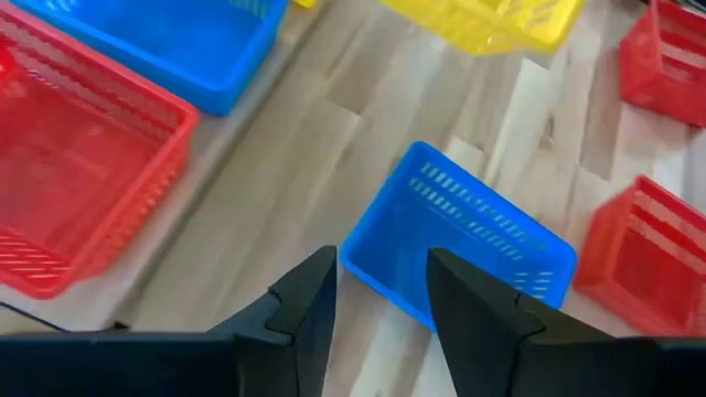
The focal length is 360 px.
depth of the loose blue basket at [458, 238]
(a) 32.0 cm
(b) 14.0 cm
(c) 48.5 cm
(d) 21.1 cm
a
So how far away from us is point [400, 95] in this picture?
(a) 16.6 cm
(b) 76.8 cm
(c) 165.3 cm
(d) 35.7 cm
d
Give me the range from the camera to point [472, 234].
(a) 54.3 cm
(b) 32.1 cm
b
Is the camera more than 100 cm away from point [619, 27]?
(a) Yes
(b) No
b
